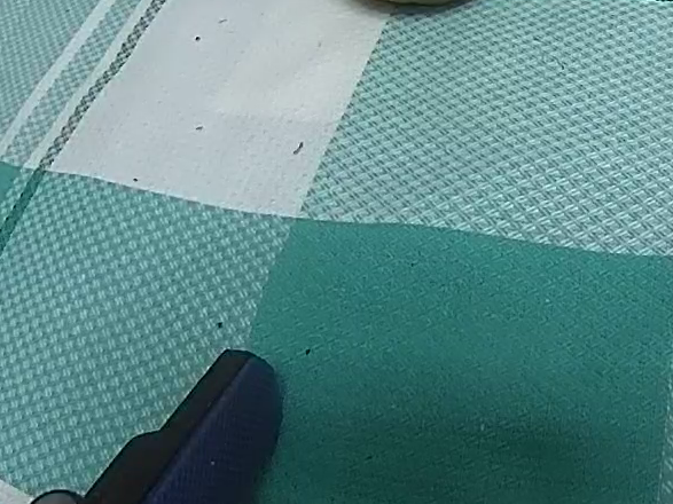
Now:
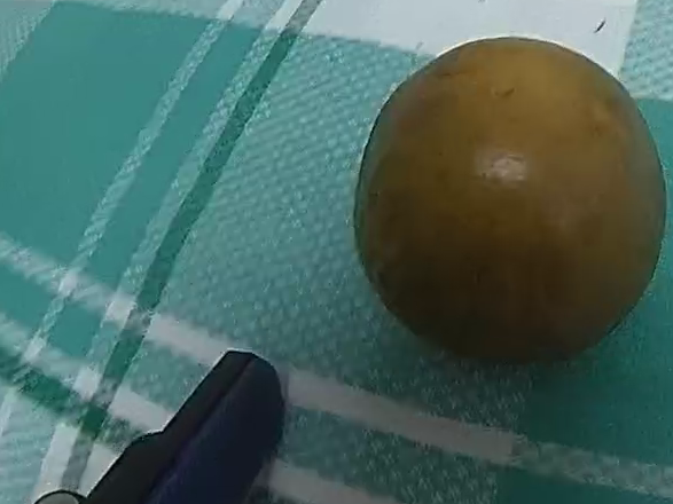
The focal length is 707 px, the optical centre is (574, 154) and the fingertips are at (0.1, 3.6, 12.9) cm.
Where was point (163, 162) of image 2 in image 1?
out of view
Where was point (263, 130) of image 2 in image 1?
[8, 266]
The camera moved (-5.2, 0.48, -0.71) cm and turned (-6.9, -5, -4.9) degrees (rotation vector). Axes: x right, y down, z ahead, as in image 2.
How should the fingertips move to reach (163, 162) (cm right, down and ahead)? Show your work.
In image 1: out of view, so can't triangulate
Depth ≈ 13.6 cm
Right of the camera ≈ -9.0 cm
Down from the camera ≈ 0.2 cm
From the fingertips = (right, down, depth) - fingertips = (-9.0, 0.2, 13.6) - (0.1, 3.6, 12.9) = (-9.1, -3.4, 0.7) cm
Would closing now pinch that exact spot? no
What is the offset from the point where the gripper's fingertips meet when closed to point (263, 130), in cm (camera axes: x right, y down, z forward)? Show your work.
In image 1: (8, 266)
Lens distortion: too large to triangulate
Depth ≈ 14.0 cm
Right of the camera ≈ -6.6 cm
Down from the camera ≈ -0.5 cm
From the fingertips = (right, down, depth) - fingertips = (-6.6, -0.5, 14.0) - (0.1, 3.6, 12.9) = (-6.7, -4.1, 1.1) cm
Would closing now pinch that exact spot? no
